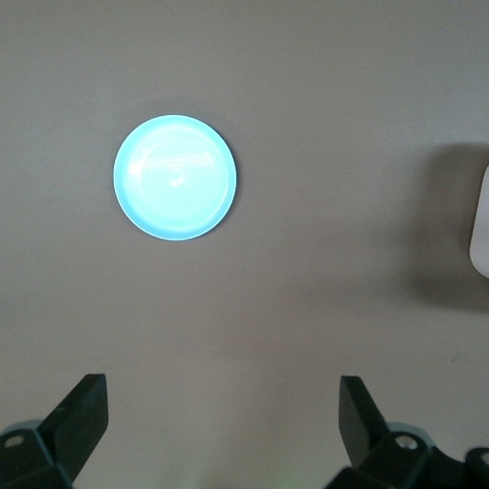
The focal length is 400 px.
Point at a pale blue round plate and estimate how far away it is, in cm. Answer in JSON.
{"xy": [175, 165], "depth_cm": 59.7}
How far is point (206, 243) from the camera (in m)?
0.622
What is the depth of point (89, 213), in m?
0.620
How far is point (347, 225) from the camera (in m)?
0.612
